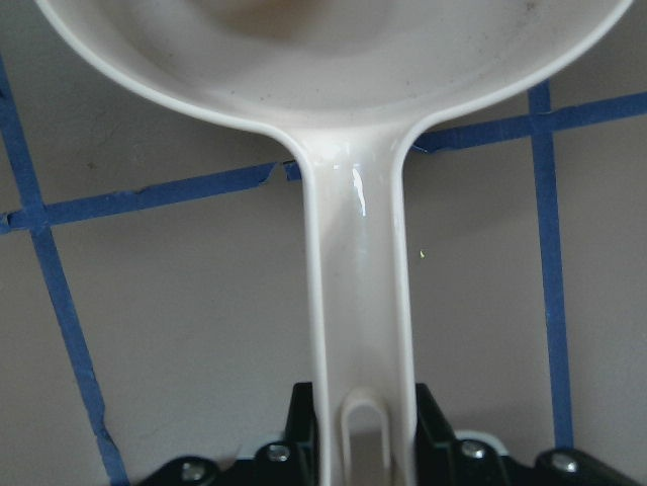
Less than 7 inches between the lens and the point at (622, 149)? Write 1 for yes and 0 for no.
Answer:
0
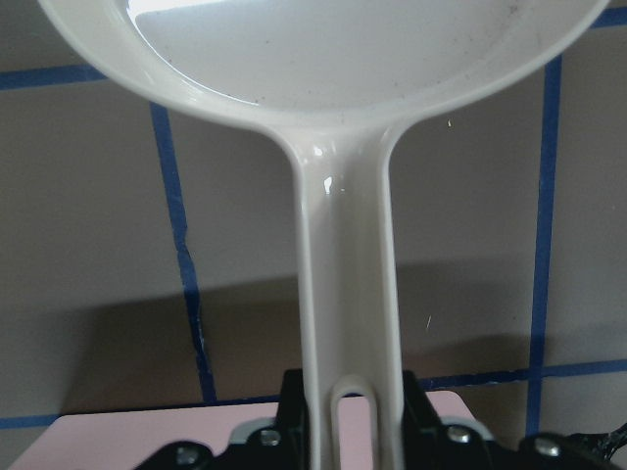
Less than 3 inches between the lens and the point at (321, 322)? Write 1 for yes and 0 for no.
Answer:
0
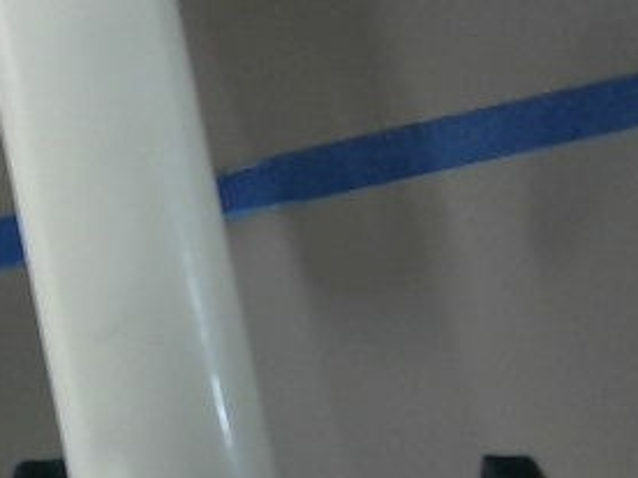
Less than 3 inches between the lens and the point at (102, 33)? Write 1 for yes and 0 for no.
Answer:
0
